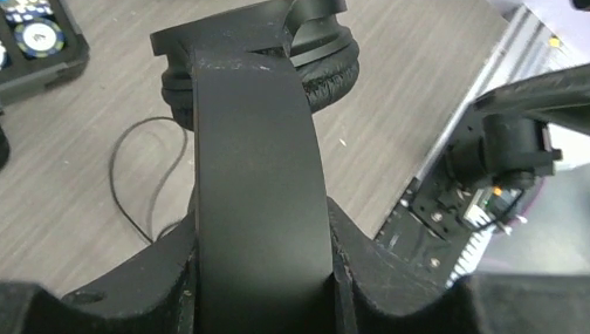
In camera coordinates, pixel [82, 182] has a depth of 48.6 centimeters.
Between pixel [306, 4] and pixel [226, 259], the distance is 9.3 centimeters.
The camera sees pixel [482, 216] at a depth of 66.1 centimeters.
